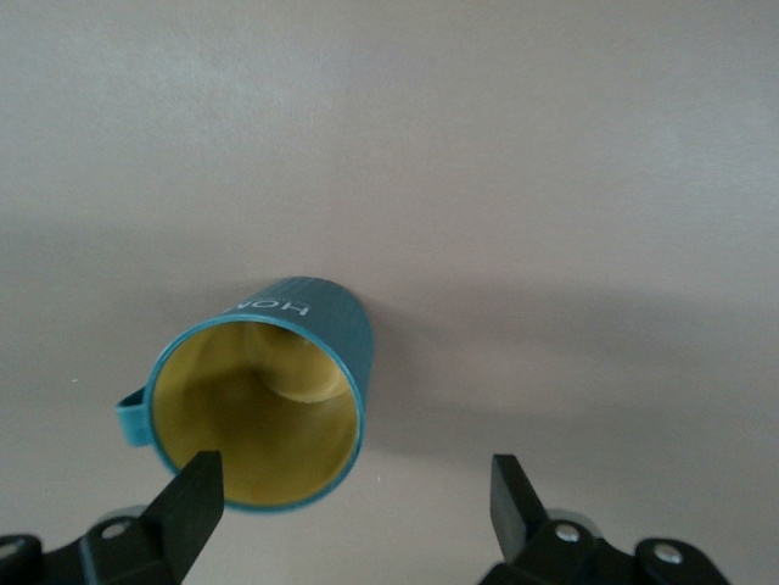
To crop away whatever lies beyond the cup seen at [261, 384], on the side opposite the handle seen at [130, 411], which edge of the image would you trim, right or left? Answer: right
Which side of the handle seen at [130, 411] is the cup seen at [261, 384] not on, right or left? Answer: left
